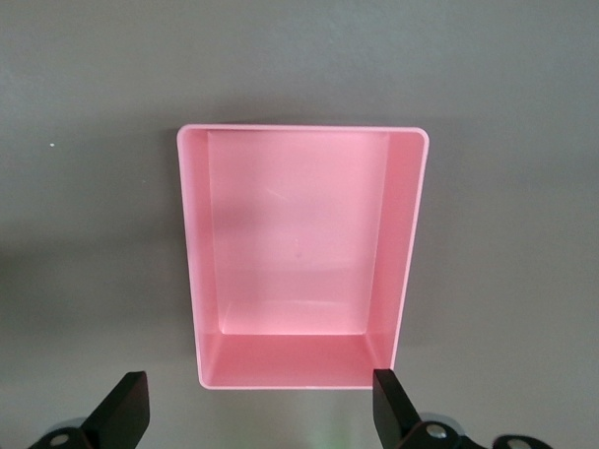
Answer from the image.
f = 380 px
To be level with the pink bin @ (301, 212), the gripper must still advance 33.6 cm.
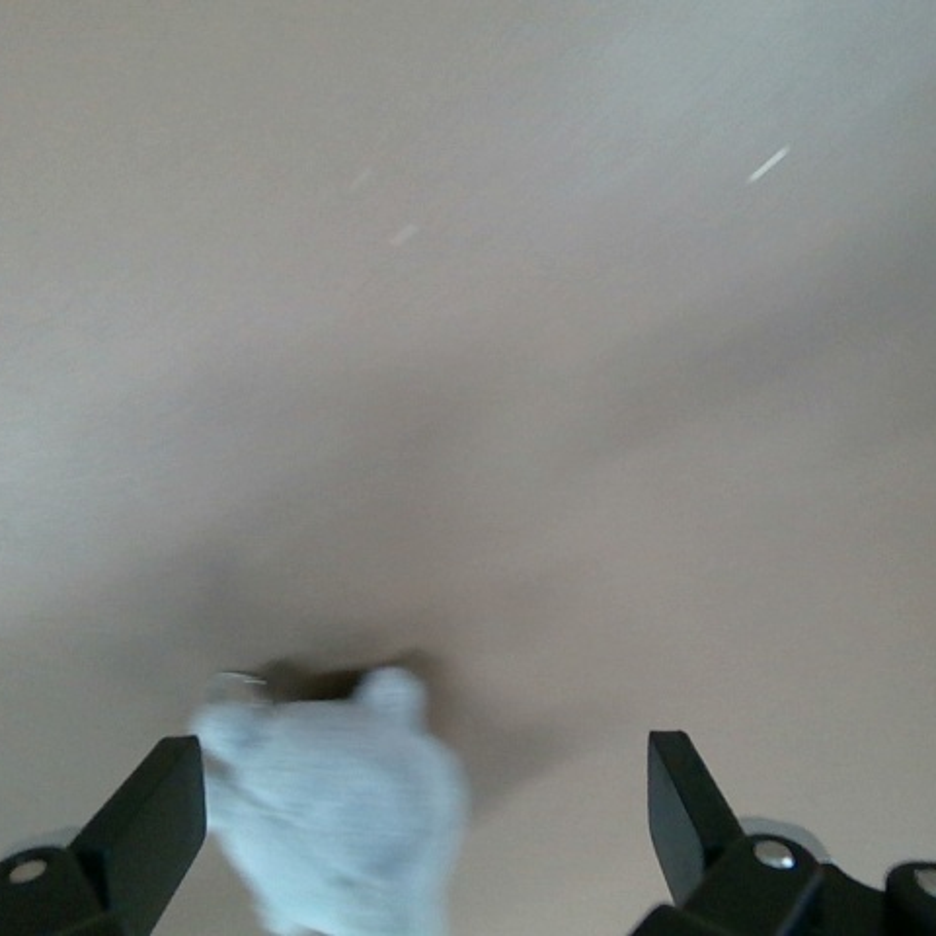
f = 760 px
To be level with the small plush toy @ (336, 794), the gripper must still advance 10.8 cm.
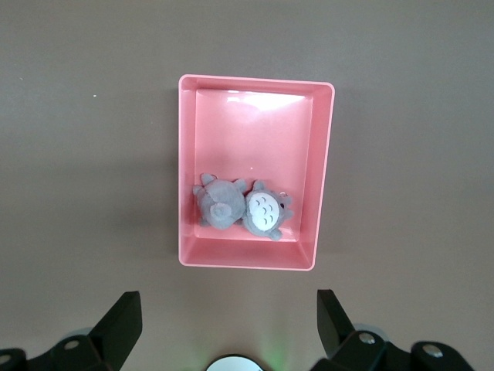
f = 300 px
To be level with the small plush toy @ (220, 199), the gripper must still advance 37.2 cm.
